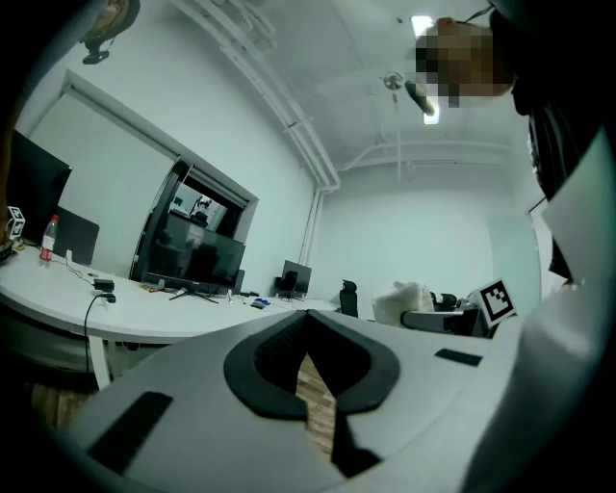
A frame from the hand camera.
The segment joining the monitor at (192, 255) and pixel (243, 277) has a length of 0.67 metres.
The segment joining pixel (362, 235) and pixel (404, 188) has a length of 1.16 metres.
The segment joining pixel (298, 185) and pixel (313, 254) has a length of 1.14 metres.
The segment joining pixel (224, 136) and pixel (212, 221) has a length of 0.89 metres.
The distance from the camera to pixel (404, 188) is 2.16 metres.
